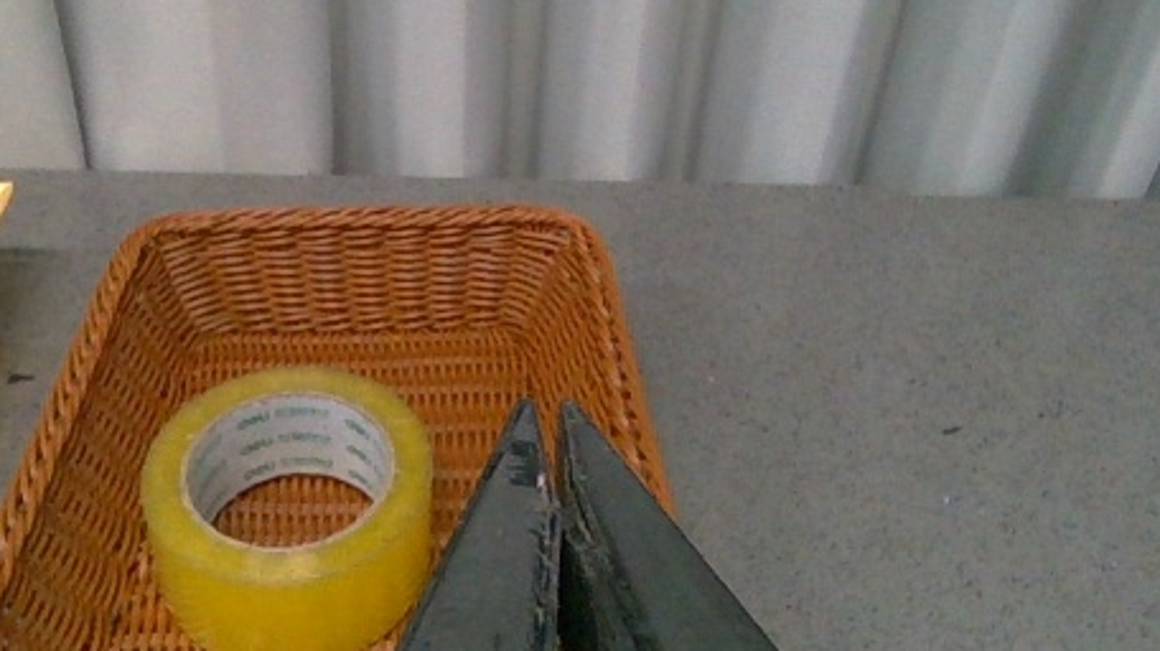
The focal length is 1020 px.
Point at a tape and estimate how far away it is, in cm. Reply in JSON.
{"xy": [268, 606], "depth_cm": 34.1}
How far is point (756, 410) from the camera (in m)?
0.499
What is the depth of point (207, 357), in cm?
51.1
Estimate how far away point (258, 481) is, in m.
0.434
